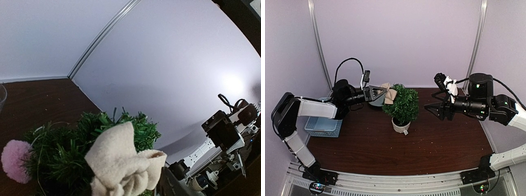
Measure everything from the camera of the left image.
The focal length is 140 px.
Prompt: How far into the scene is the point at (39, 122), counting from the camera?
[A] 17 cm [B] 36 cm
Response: [B] 36 cm

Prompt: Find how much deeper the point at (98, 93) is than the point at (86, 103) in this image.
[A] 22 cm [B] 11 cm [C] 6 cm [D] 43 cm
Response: [B] 11 cm

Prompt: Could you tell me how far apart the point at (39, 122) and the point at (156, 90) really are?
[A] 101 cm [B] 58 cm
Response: [B] 58 cm

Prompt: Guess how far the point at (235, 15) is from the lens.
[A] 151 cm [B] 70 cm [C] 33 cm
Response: [A] 151 cm

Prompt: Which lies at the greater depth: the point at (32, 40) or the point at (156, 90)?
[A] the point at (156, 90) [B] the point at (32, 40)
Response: [A] the point at (156, 90)

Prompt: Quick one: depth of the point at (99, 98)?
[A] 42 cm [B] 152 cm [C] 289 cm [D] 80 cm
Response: [D] 80 cm

